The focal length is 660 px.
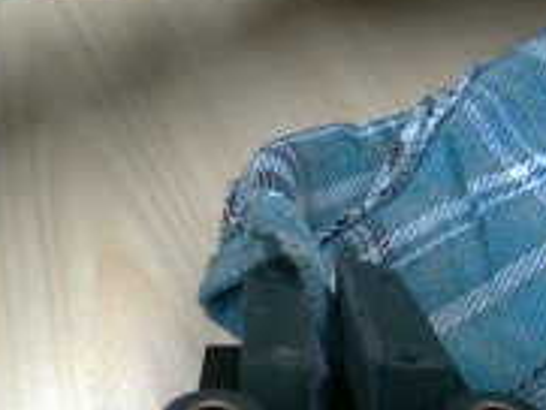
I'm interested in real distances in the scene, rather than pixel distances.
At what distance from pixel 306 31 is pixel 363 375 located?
0.14 meters

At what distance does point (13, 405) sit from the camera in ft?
0.40

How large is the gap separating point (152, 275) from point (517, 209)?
0.249ft

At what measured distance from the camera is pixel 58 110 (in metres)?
0.17

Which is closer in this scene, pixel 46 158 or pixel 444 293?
pixel 444 293

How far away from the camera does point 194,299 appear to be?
0.14 meters

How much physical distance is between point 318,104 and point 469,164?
0.157 ft

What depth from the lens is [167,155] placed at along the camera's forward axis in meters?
0.16

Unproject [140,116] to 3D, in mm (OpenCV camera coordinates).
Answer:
(-35, -23, 173)

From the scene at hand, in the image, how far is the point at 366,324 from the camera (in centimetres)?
7.9

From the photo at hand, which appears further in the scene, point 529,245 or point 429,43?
point 429,43

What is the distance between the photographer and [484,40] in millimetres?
186

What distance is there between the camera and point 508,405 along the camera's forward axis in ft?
0.22

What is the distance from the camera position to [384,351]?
73 mm

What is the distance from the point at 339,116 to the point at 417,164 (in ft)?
0.11

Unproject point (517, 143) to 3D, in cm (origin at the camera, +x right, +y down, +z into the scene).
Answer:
(5.2, -1.3, 14.3)

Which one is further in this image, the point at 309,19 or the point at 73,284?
the point at 309,19
